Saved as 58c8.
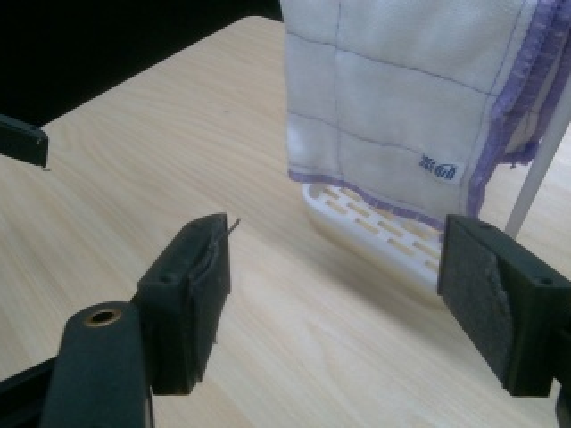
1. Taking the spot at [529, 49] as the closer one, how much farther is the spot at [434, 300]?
11.5 centimetres
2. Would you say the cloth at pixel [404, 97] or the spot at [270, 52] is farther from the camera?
the spot at [270, 52]
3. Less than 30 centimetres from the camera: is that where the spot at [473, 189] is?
yep
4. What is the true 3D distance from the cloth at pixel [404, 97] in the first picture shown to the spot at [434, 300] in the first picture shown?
14.3 centimetres
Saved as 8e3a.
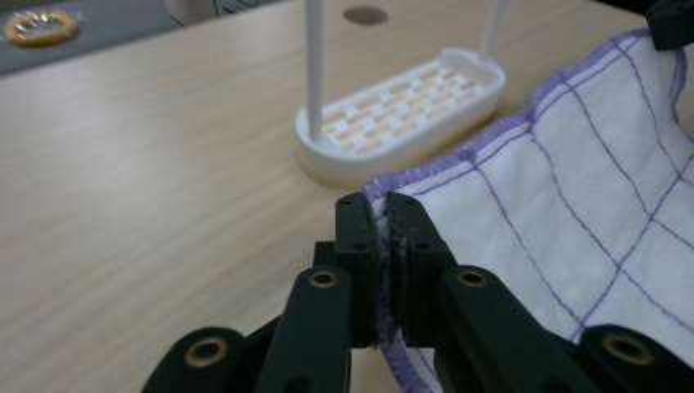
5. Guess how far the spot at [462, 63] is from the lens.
27.6 centimetres
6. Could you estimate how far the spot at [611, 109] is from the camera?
19.2 centimetres
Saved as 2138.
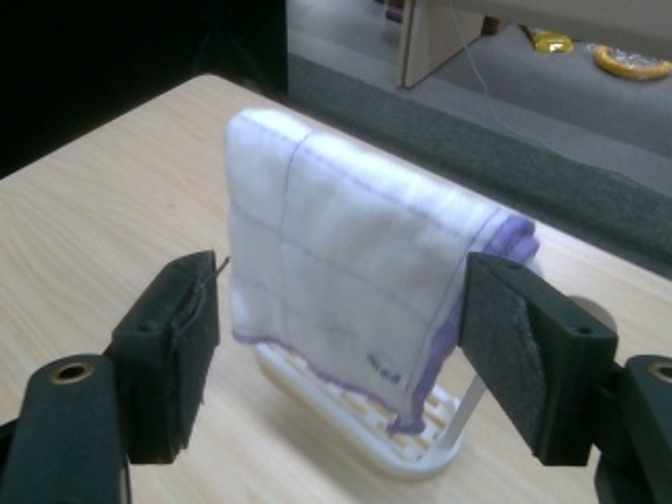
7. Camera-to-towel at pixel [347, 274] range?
20.0 centimetres
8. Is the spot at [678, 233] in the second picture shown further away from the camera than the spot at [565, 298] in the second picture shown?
yep
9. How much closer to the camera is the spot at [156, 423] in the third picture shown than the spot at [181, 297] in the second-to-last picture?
9.4 centimetres
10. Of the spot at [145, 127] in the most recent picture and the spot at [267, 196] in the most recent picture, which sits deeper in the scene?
the spot at [145, 127] in the most recent picture
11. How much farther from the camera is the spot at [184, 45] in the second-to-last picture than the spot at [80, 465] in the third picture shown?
27.3 centimetres
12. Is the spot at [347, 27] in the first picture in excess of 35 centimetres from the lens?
nope
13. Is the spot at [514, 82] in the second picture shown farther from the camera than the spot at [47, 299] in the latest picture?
nope
